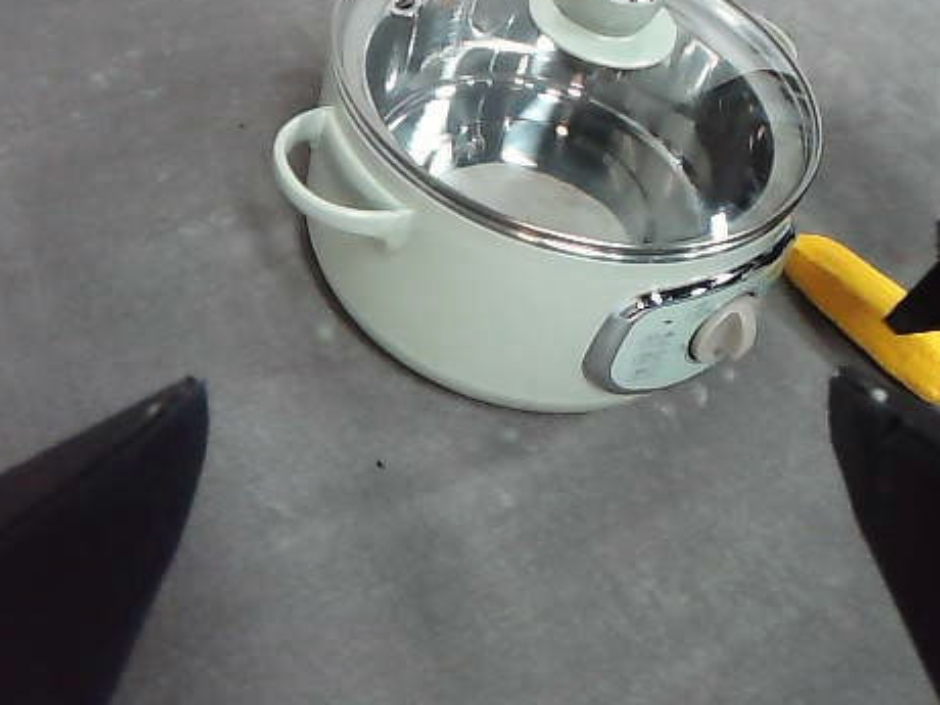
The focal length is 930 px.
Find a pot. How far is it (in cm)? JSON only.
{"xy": [567, 144], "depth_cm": 56.6}
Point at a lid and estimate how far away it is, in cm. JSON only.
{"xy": [552, 80], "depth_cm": 53.2}
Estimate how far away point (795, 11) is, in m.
0.801
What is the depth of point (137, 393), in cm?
43.1
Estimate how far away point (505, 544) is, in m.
0.421
